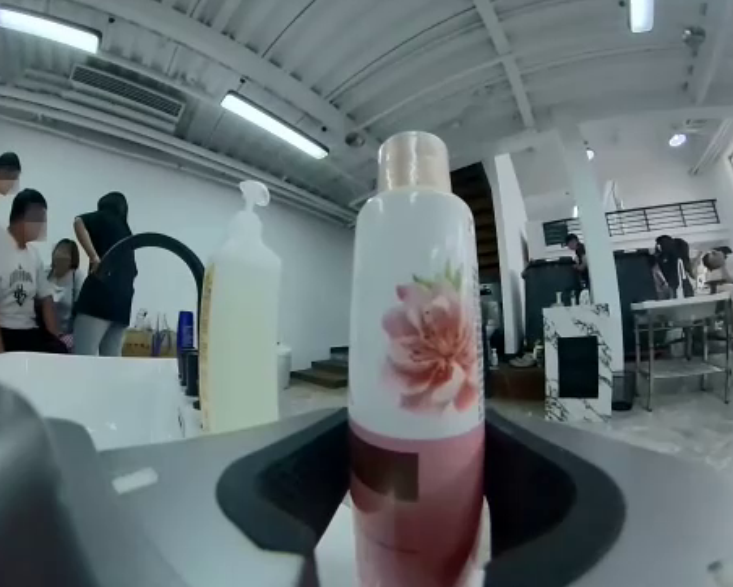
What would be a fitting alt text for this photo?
A gripper's jaws around a pink and white bottle with a flower on it, in a large white room with people in the background.
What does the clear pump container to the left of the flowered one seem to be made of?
Clear plastic
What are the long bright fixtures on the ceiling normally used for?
They are normally used to light up the room.
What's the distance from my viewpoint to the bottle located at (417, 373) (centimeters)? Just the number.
7
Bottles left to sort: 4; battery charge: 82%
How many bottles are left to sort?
There are 4 bottles left to sort.
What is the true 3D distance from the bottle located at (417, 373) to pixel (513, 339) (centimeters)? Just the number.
247
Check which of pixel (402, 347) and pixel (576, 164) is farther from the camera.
pixel (576, 164)
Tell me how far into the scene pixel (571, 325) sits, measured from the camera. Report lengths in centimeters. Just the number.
123
